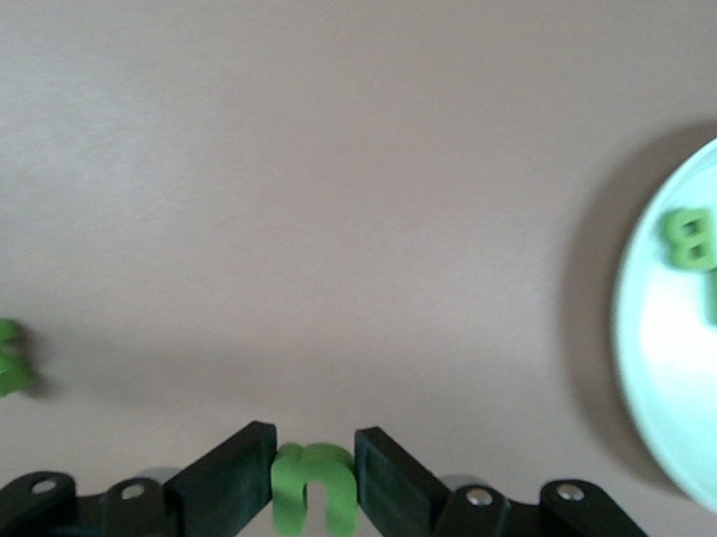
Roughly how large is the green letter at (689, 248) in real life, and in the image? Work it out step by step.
True size ~ 2.9 cm
Edge pixels: (686, 211), (691, 269)
Size in pixels = sqrt((691 - 686)**2 + (269 - 211)**2) = 58 px
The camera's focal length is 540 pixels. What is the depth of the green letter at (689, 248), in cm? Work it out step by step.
Distance = focal length * true size / size in pixels = 540 * 2.9 / 58 = 27.0 cm
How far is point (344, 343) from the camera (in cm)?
24.7
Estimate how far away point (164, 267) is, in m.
0.23
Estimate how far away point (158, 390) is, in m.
0.23
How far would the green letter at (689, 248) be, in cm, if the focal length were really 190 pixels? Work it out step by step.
Distance = focal length * true size / size in pixels = 190 * 2.9 / 58 = 9.5 cm
